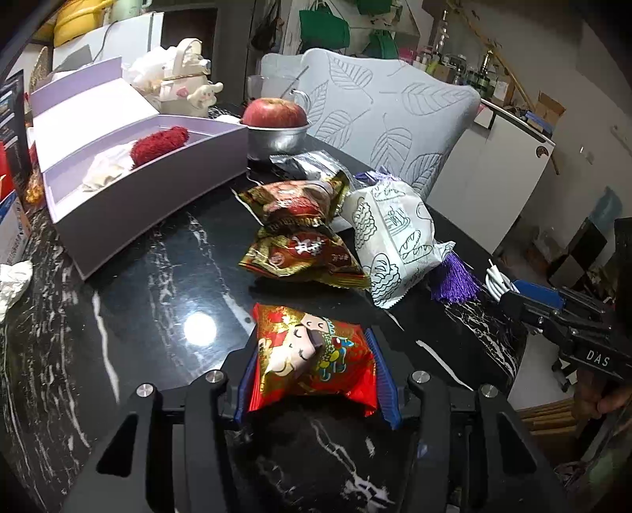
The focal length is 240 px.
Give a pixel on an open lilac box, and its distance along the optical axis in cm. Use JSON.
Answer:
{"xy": [130, 178], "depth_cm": 14.2}

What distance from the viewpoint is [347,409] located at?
0.371 feet

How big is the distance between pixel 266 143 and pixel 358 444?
0.959 ft

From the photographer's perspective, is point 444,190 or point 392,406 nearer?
point 392,406

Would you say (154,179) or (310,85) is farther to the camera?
(310,85)

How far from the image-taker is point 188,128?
276 mm

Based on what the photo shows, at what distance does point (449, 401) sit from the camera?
61 millimetres

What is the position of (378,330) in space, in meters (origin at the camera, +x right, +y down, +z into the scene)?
(0.030, 0.030, 0.109)

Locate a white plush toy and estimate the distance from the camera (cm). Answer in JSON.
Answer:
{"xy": [190, 79], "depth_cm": 28.5}

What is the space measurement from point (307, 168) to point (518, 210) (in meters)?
1.505

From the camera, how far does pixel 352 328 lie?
4.11 inches

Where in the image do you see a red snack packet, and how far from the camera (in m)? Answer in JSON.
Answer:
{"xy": [312, 361], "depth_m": 0.085}

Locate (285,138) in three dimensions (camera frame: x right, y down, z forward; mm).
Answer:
(-34, -149, 251)

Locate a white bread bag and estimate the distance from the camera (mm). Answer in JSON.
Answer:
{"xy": [389, 241], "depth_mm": 165}

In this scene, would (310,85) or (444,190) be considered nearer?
(310,85)

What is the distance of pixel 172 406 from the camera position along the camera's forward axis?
64 millimetres

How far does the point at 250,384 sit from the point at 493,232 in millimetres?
1670

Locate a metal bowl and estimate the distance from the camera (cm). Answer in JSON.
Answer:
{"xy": [278, 141], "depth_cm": 25.3}

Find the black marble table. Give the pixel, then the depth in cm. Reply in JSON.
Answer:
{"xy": [158, 296], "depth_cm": 14.1}

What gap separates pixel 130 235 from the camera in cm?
16.4

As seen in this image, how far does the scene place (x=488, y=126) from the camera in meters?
0.911

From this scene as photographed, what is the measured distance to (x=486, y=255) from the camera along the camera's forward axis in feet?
0.775

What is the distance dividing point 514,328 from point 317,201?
0.211 meters
